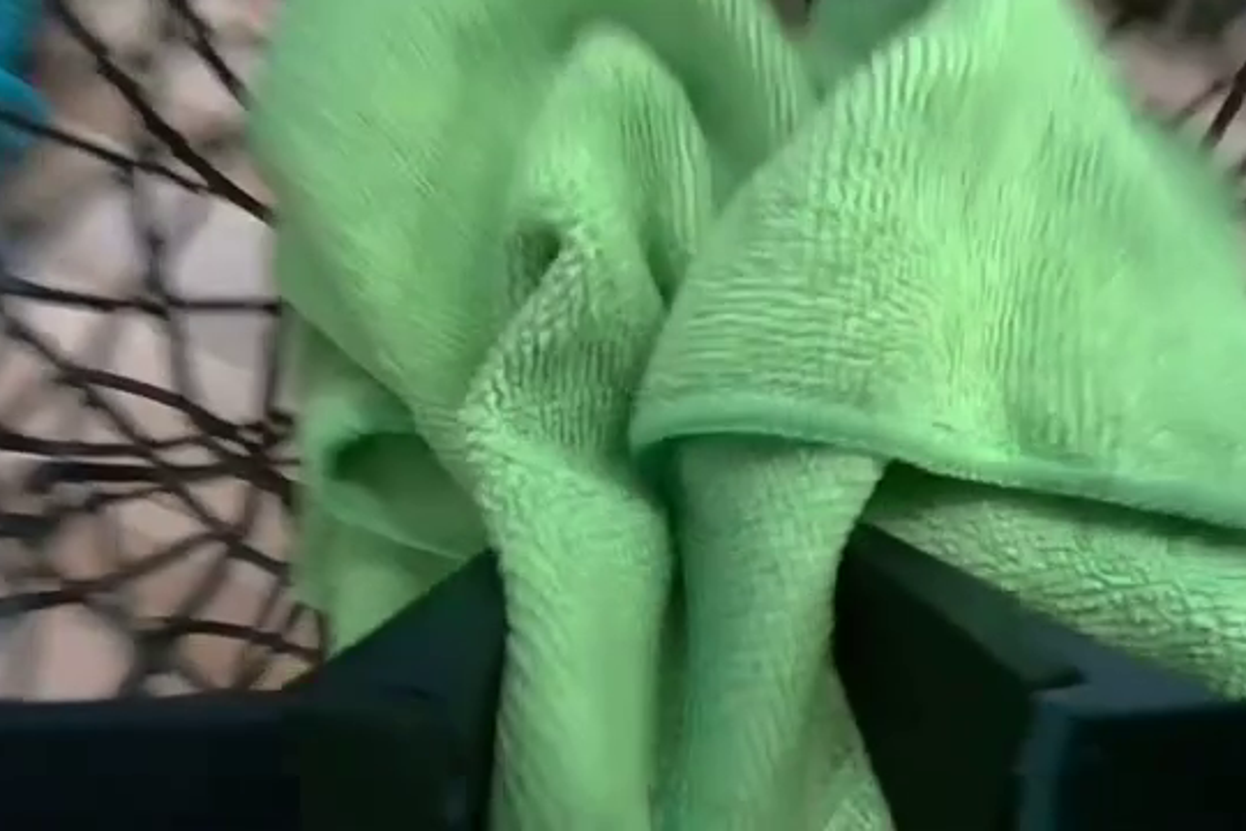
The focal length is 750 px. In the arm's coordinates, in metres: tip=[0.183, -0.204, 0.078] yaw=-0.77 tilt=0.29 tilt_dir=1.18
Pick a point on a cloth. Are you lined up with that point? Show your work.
Cloth: at (739, 289)
Where the gripper would land: (700, 542)
Error right in the image ≈ 0.005 m
Error up in the image ≈ 0.035 m
Image right, in the arm's axes = (cos(yaw), sin(yaw)) = (cos(-0.77), sin(-0.77)) = (0.718, -0.696)
Image up, in the arm's axes = (-sin(yaw), cos(yaw)) = (0.696, 0.718)
Move = error right × image right + error up × image up = 0.005 × (0.718, -0.696) + 0.035 × (0.696, 0.718) = (0.028, 0.022) m
Goal = tip + move = (0.183, -0.204) + (0.028, 0.022) = (0.211, -0.182) m
Distance to move = √(0.028² + 0.022²) = 0.036 m
Lined up (within 0.02 m)? 0.036 ≥ 0.02, so no
